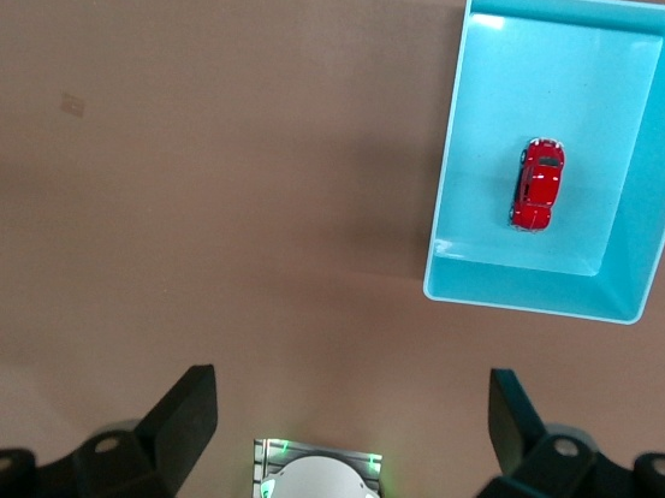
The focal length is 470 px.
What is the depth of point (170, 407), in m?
0.123
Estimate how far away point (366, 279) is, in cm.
61.7
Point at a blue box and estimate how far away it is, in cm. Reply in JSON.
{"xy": [610, 77], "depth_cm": 52.9}
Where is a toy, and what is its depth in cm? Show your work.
Pixel: (538, 184)
Edge pixels: (528, 230), (547, 138)
Apparent span = √((547 - 528)² + (230 - 138)²) = 94 px
Real span ≈ 11.0 cm
Distance = focal length · real span / apparent span = 470 · 11.0 / 94 = 55.0 cm
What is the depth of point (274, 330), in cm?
64.8
